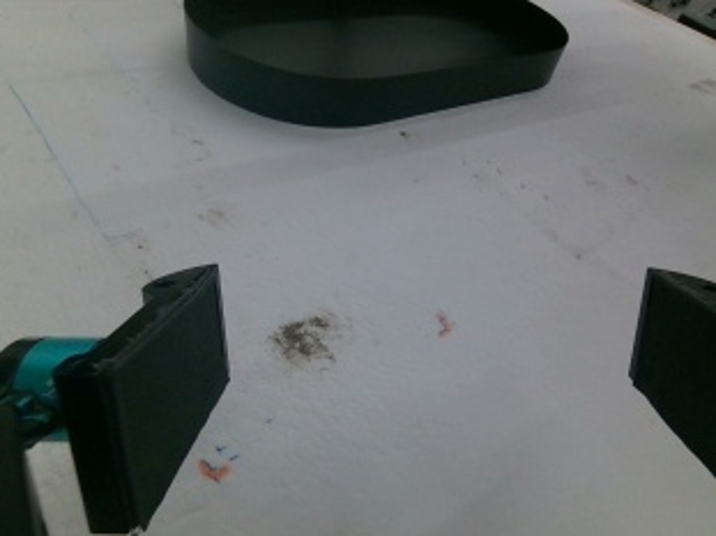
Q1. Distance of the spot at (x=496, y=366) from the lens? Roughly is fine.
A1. Measured from the camera, the spot at (x=496, y=366) is 7 inches away.

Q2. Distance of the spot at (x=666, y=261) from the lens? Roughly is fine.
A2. Measured from the camera, the spot at (x=666, y=261) is 10 inches away.

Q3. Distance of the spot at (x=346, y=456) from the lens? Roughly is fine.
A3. Measured from the camera, the spot at (x=346, y=456) is 6 inches away.

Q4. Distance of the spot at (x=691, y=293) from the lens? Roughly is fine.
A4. Measured from the camera, the spot at (x=691, y=293) is 3 inches away.

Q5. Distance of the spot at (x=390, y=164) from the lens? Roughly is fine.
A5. Measured from the camera, the spot at (x=390, y=164) is 11 inches away.

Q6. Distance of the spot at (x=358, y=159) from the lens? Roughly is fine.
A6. Measured from the camera, the spot at (x=358, y=159) is 11 inches away.

